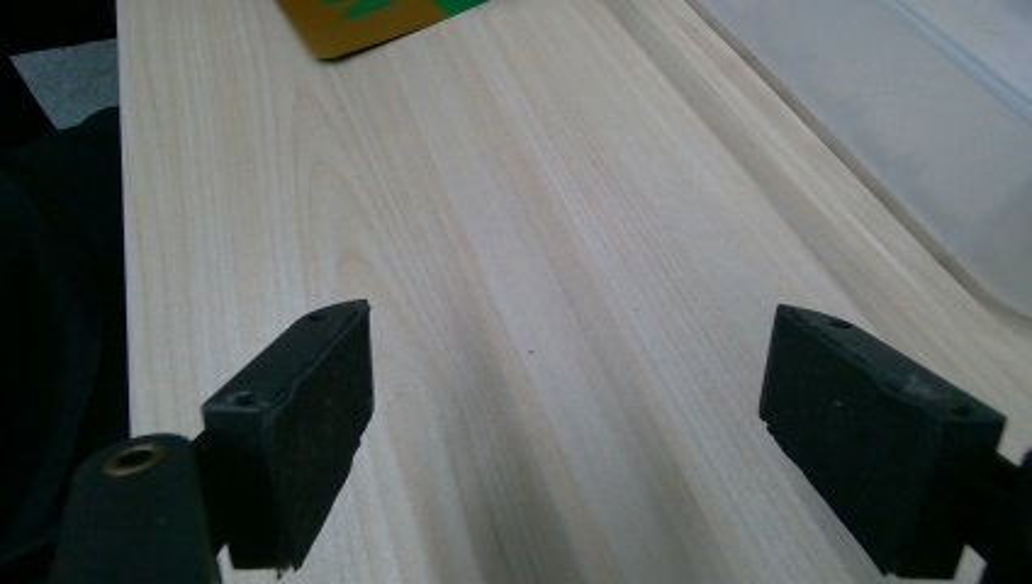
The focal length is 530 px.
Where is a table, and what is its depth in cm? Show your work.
Pixel: (512, 244)
Endpoints: (127, 292), (967, 292)
Size in pixels = 967 - 127 = 840 px
Physical size ~ 25.1 cm
Distance from the camera = focal length * physical size / size in pixels = 530 * 25.1 / 840 = 15.8 cm
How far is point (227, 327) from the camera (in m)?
0.16
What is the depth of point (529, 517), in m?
0.13
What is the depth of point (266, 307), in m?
0.16
